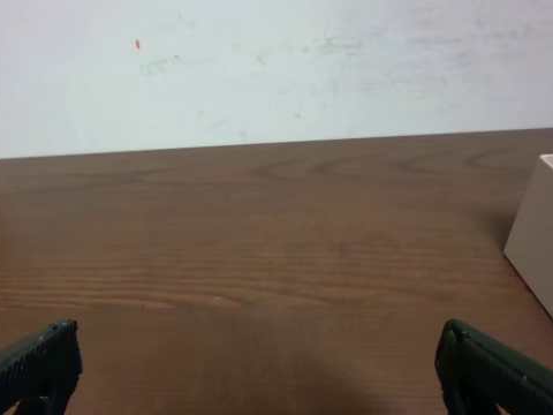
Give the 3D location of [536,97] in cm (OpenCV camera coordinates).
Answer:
(39.1, -16.6, 58.5)

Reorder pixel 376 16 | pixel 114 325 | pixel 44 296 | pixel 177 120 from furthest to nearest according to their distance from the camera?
pixel 177 120 → pixel 376 16 → pixel 44 296 → pixel 114 325

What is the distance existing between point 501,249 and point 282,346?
0.239 meters

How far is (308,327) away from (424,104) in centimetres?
43.2

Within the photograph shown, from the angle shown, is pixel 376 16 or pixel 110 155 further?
pixel 110 155

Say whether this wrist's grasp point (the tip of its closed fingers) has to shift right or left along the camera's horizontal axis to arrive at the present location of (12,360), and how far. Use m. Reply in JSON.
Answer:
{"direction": "left", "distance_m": 0.046}

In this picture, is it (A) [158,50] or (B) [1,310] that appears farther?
(A) [158,50]

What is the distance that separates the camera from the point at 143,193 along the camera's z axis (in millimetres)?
499

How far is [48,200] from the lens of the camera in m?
0.497

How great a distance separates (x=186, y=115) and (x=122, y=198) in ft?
0.590

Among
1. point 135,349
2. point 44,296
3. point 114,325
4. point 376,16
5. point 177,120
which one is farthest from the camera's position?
point 177,120

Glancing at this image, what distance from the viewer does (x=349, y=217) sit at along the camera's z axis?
430mm

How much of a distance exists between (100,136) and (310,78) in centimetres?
35.6

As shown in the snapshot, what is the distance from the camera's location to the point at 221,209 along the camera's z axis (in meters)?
0.456

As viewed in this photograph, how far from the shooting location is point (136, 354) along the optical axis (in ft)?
0.930

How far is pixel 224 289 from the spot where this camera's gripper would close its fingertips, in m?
0.252

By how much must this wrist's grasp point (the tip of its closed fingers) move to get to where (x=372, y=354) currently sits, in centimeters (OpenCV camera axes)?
(7.8, 7.4, 18.5)

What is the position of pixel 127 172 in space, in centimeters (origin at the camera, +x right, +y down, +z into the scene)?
(-22.8, -5.4, 55.8)

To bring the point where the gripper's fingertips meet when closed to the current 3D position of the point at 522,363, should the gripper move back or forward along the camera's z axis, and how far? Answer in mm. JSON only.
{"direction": "back", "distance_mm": 22}

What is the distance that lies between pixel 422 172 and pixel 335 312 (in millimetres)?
279

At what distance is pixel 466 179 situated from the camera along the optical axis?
1.611 ft

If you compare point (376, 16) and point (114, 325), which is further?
point (376, 16)

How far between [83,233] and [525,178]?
54.7cm

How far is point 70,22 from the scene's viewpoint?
20.32 inches

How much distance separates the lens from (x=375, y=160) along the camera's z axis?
544 millimetres

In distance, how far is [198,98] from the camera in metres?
0.577

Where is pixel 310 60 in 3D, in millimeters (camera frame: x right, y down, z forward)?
(49, -214, 549)
